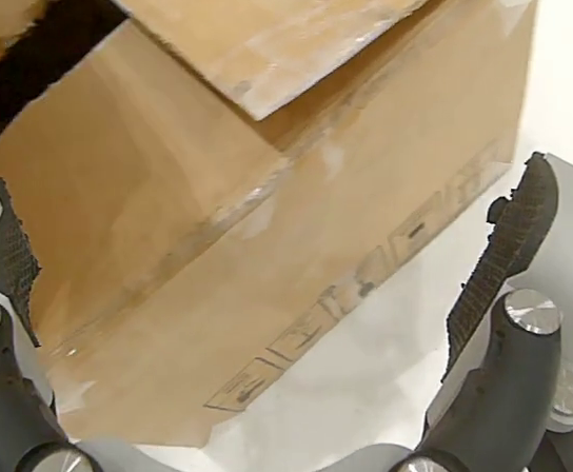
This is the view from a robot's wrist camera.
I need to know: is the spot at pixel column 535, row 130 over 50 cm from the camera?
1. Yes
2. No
2
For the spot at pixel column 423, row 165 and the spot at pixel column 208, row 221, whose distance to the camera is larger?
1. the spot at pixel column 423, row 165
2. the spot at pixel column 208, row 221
1
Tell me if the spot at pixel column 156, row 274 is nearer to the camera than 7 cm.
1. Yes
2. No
2
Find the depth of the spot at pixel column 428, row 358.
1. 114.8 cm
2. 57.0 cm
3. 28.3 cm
3
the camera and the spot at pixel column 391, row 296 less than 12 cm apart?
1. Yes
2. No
2
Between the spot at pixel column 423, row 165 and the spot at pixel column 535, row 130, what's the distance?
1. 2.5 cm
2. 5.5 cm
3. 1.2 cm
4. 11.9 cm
4
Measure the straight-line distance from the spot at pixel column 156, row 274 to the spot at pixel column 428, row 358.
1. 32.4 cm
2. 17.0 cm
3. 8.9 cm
2
